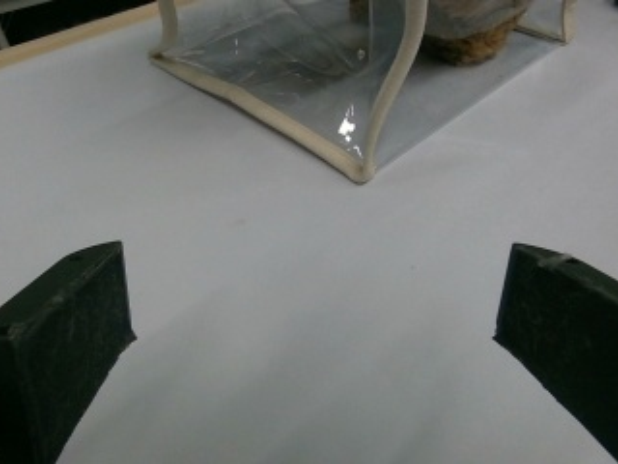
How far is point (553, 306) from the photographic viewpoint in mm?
78

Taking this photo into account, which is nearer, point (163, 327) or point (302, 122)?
point (163, 327)

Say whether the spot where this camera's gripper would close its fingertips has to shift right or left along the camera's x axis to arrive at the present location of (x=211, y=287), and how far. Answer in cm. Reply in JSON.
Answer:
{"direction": "left", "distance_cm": 4.3}

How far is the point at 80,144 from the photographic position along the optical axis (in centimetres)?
24.2

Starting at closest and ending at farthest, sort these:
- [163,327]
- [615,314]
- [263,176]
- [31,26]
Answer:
[615,314] → [163,327] → [263,176] → [31,26]

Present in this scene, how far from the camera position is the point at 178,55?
1.056ft

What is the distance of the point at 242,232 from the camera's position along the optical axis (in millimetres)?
199

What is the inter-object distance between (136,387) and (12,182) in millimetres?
149

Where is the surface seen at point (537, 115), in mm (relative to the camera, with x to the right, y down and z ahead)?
(143, -73, 273)

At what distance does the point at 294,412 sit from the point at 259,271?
0.06 m

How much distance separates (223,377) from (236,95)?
185 mm

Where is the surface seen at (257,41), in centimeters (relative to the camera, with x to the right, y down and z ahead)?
(-4.2, -15.5, 33.8)

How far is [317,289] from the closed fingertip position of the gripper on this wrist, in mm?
67

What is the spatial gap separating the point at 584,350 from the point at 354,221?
5.46 inches

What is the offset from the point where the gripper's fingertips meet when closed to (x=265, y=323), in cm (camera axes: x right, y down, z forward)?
(-1.8, 2.9, 5.3)

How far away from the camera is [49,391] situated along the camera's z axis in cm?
6.3

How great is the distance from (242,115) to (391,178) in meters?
0.10

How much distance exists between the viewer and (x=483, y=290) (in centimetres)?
18.2

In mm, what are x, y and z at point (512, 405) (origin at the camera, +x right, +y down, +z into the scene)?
(70, 60, 150)

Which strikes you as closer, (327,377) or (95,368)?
(95,368)

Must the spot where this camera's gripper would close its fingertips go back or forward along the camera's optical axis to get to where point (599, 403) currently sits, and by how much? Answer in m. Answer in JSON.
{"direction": "back", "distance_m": 0.045}

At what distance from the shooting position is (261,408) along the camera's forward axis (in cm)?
14.4

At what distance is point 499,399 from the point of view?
151 mm

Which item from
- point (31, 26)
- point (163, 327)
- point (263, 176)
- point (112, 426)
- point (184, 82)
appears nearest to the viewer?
point (112, 426)

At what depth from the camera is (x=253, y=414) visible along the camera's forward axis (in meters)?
0.14

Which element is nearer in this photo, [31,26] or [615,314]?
[615,314]

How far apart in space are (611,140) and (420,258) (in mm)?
156
